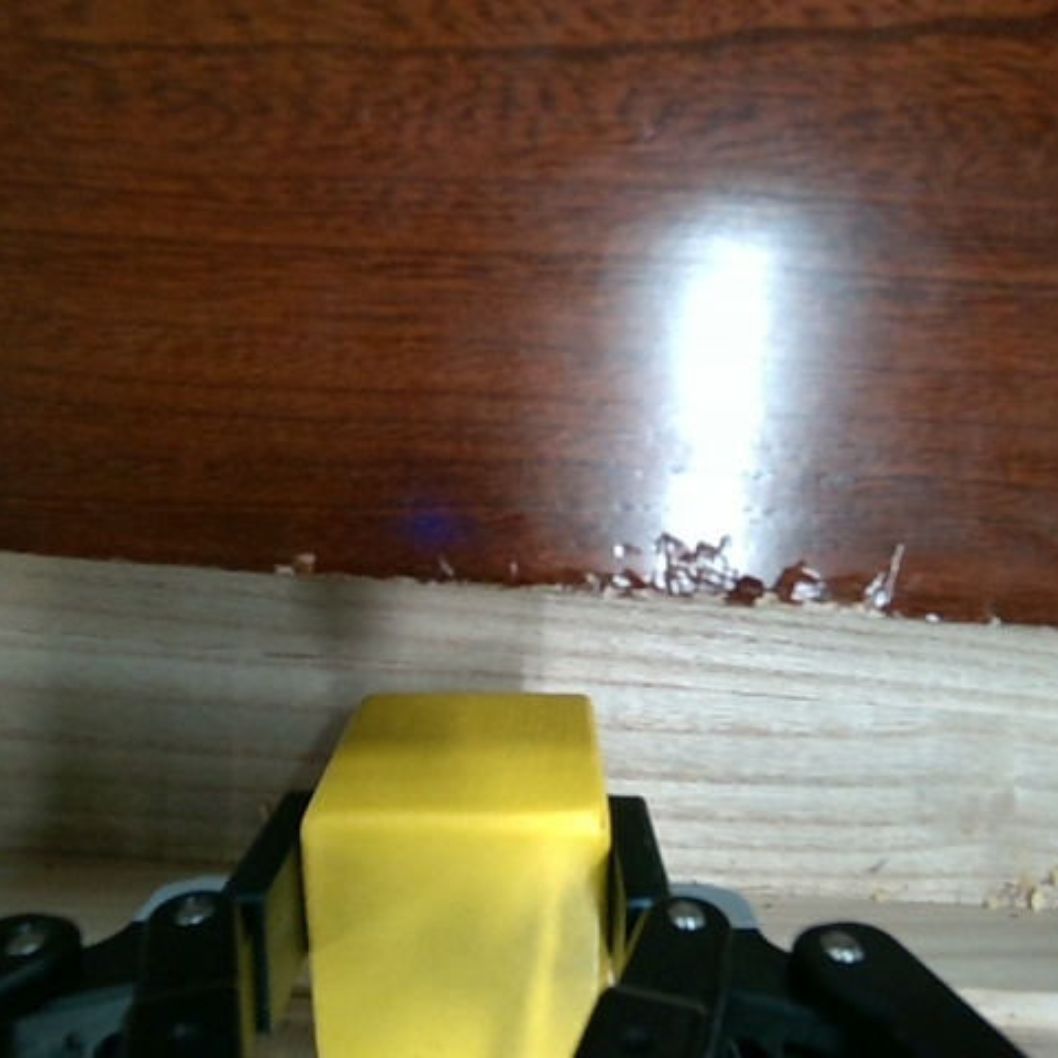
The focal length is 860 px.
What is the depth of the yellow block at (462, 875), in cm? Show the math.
Physical size ≈ 4.8 cm
Opposite edges: (303, 875), (607, 875)
Size in pixels = 607 - 303 = 304 px
Distance from the camera = focal length · physical size / size in pixels = 860 · 4.8 / 304 = 13.6 cm
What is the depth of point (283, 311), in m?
0.123
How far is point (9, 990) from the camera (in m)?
0.099
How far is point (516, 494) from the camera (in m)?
0.127
